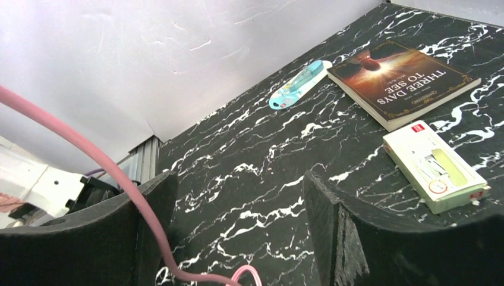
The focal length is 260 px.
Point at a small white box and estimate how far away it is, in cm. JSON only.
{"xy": [445, 180], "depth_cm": 28.0}
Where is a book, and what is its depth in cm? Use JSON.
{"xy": [396, 80], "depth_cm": 44.0}
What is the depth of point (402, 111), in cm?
38.9
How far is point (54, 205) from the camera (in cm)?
39.9
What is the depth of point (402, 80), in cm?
43.6
